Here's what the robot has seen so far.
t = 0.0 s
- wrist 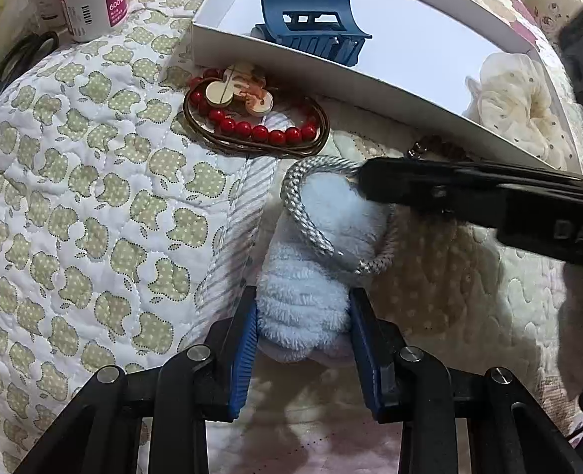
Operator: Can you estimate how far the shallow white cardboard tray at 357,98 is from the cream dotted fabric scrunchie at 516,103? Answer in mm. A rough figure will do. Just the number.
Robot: 144
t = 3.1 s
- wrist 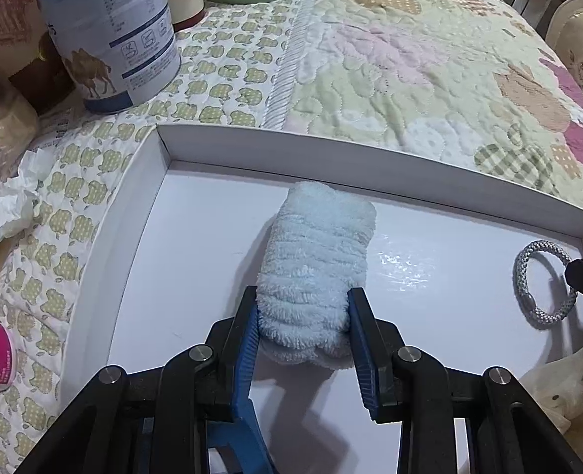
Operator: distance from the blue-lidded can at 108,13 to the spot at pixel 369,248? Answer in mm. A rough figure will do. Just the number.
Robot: 225
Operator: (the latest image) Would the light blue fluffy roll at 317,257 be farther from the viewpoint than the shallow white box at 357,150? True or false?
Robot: false
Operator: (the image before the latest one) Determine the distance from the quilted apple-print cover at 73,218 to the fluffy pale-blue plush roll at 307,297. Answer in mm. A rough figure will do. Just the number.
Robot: 125
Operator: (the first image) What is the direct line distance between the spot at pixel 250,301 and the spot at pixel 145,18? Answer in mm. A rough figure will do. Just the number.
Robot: 213
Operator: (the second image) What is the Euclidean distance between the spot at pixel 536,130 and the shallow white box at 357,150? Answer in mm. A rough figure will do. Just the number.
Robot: 229
